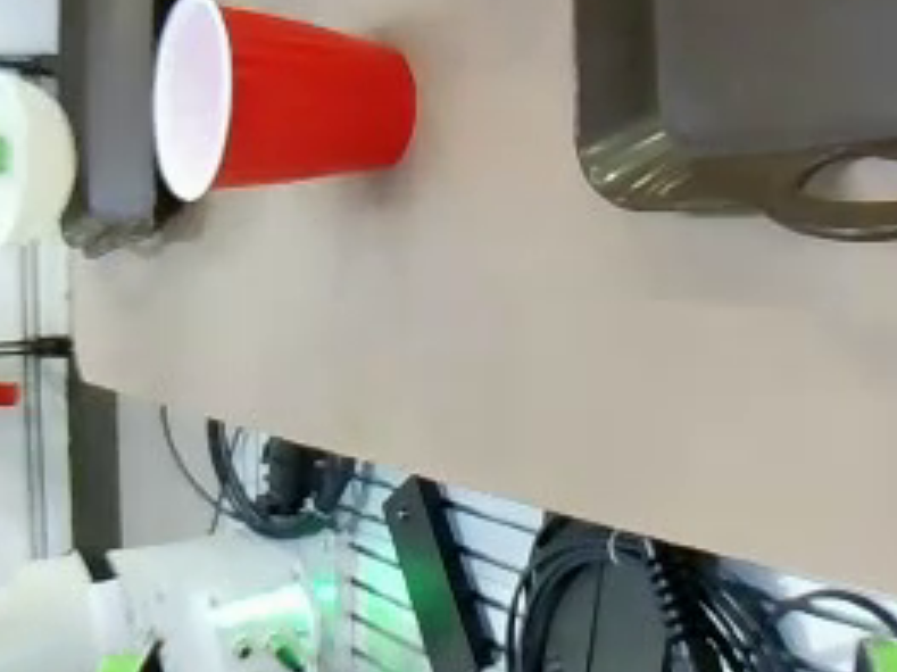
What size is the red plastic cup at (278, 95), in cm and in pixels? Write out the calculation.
Actual span ≈ 13.2 cm
Opposite edges: (155, 95), (414, 95)
Span in the image = 414 - 155 = 259 px
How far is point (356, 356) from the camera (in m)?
0.662
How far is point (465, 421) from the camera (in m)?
0.572
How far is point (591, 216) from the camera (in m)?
0.490
